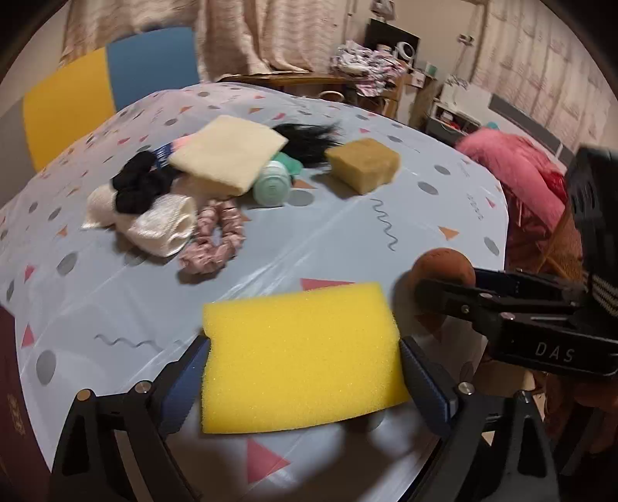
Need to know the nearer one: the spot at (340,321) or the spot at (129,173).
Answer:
the spot at (340,321)
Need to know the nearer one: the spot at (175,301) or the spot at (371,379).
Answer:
the spot at (371,379)
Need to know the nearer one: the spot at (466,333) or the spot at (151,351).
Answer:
the spot at (151,351)
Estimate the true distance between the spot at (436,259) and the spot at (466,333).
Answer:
72 millimetres
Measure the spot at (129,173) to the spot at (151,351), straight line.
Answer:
140 millimetres
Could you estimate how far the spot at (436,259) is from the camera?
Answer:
141 millimetres
